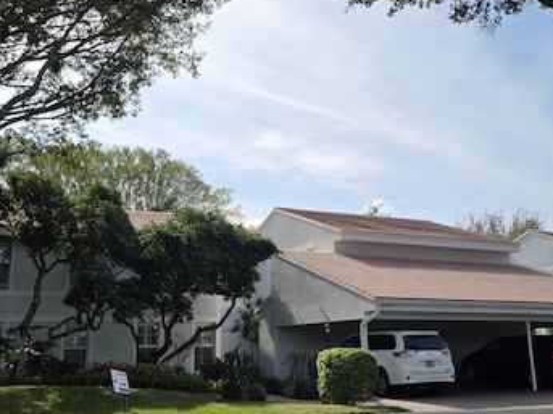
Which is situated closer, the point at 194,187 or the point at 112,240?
the point at 112,240

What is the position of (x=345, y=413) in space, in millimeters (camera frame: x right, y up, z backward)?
(1507, -4455, -15136)

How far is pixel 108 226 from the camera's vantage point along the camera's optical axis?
2041 centimetres

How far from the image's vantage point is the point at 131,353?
2463cm

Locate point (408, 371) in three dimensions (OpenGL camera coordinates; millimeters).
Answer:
(3492, -4313, -18310)

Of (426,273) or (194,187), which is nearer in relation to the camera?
(426,273)

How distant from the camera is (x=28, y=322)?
20.7 metres

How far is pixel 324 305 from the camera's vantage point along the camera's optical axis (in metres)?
20.5

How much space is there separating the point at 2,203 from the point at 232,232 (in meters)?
7.07

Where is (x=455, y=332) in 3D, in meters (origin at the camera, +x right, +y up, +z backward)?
(6.76, -4.71, -26.08)

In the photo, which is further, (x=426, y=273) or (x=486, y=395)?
(x=426, y=273)

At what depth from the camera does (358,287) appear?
62.0ft

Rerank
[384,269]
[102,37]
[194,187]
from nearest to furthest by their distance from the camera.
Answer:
[102,37] < [384,269] < [194,187]

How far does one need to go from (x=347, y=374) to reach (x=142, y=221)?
13.1 meters

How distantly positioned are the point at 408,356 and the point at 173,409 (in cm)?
652

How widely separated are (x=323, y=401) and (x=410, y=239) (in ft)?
32.4

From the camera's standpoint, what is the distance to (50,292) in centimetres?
2353

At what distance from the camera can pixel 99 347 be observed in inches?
949

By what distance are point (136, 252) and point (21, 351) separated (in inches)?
173

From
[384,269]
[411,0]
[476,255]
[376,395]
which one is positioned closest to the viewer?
[411,0]

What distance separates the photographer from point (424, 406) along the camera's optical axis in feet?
53.8

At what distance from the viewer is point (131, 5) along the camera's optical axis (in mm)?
13660

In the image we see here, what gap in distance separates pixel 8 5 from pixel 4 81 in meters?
2.13
